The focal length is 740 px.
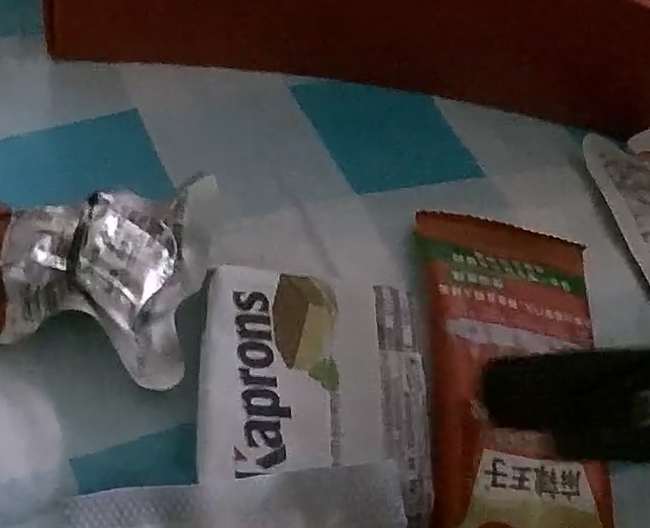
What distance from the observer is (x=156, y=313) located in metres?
0.182

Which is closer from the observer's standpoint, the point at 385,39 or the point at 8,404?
the point at 8,404

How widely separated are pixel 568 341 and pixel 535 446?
0.135 ft

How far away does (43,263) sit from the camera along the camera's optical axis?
0.582 feet

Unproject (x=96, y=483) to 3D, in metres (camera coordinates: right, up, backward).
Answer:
(-0.056, -0.053, -0.169)

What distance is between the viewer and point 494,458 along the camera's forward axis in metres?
0.192

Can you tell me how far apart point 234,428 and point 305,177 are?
3.97 inches

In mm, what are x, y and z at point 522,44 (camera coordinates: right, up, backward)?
(75, 86, -267)

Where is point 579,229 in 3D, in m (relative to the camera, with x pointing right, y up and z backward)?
(0.095, 0.016, -0.267)

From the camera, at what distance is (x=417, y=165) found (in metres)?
0.261

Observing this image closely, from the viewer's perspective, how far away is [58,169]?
22.1cm

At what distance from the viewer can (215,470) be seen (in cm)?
16.2

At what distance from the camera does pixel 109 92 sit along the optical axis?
0.246 meters

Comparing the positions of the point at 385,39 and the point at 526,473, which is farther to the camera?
the point at 385,39

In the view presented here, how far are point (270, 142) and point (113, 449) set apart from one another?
119 mm

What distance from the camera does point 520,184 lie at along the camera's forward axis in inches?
10.67

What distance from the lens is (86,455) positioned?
172 mm

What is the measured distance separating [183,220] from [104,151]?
0.176ft

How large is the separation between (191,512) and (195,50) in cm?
18.2

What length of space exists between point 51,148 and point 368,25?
0.117 meters

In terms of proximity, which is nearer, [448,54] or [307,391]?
[307,391]
